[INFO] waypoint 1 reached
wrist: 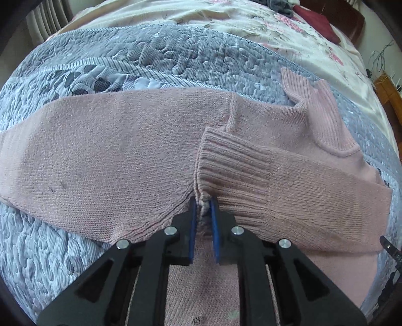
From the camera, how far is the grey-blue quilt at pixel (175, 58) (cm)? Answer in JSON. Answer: {"answer_cm": 17.7}
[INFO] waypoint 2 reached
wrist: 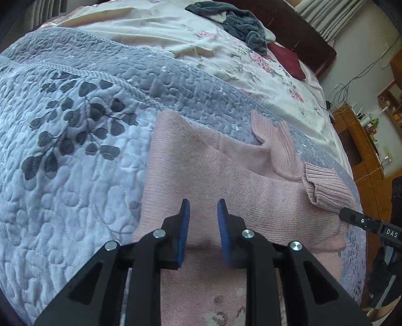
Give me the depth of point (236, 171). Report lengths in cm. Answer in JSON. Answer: {"answer_cm": 20.5}
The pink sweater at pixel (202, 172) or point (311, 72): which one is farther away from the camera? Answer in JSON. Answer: {"answer": "point (311, 72)"}
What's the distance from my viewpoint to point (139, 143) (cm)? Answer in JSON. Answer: {"answer_cm": 18.5}
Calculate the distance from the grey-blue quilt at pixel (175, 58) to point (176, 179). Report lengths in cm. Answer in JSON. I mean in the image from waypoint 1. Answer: {"answer_cm": 17.1}
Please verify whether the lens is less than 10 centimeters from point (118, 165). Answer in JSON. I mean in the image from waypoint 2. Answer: {"answer": false}
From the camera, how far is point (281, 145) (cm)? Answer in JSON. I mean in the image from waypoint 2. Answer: {"answer_cm": 34.6}
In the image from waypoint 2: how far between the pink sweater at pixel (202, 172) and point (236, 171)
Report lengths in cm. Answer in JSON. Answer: {"answer_cm": 5.4}
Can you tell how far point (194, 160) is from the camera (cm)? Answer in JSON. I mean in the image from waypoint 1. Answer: {"answer_cm": 13.4}
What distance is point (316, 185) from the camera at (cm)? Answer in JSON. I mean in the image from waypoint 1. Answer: {"answer_cm": 14.9}
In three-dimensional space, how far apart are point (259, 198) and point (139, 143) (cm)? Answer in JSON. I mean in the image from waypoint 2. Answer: {"answer_cm": 16.5}
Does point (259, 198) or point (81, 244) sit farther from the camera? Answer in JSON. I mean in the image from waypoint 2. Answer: {"answer": "point (259, 198)"}
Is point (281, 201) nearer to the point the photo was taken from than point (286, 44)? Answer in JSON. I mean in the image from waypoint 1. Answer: {"answer": true}
